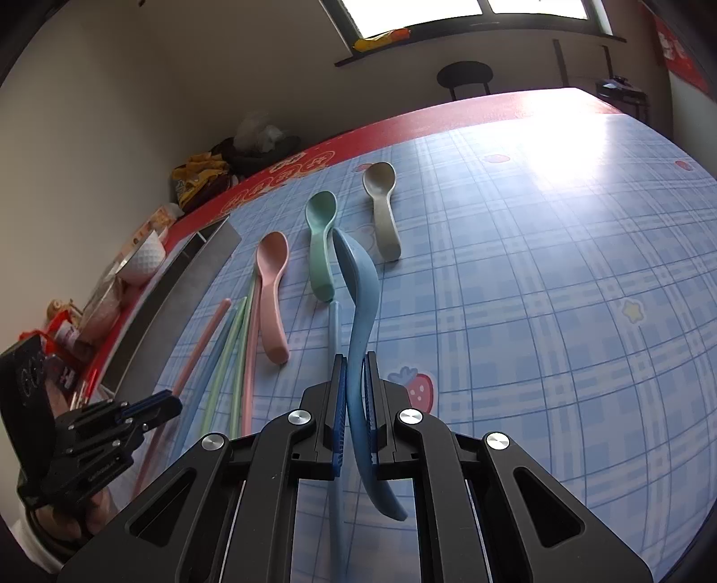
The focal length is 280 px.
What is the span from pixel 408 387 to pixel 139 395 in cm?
26.7

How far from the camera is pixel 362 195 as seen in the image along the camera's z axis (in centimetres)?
29.0

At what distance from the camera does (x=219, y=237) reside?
32.4 centimetres

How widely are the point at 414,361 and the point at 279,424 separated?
0.286 feet

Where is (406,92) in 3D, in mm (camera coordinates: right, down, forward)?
(234, -905, 961)

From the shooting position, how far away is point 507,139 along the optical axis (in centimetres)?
25.8

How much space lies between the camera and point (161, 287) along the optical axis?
319 mm

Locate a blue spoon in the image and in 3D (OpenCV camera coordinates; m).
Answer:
[360,287], at (0.003, -0.005, 0.127)

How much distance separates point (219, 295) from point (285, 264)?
104 mm

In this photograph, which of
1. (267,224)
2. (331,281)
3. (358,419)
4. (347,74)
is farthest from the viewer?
(347,74)

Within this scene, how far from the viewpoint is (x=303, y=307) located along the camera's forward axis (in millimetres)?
208

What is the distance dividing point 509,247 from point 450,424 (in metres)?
0.118

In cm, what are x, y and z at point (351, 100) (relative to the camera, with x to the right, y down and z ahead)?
(-0.9, -89.4, 102.3)

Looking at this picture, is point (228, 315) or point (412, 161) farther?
point (412, 161)

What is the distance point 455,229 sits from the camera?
19.2 centimetres

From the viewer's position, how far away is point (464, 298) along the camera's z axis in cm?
15.2

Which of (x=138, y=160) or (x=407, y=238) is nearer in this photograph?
(x=407, y=238)

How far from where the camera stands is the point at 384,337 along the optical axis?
15.9 centimetres
